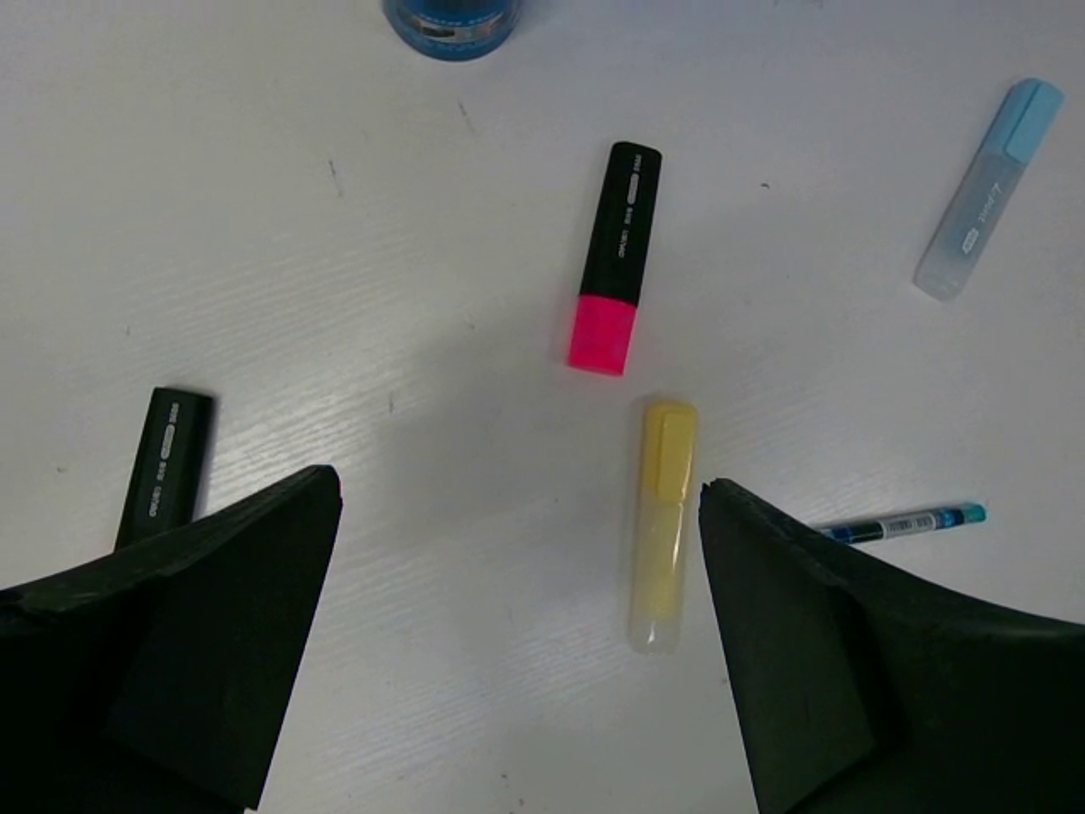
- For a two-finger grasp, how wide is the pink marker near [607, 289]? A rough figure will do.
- Around 1 inch
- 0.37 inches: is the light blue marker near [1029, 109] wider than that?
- Yes
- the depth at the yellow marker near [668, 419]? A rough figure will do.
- Around 12 inches
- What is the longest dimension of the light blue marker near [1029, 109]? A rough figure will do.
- Around 5 inches
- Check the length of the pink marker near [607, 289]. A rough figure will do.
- Around 4 inches
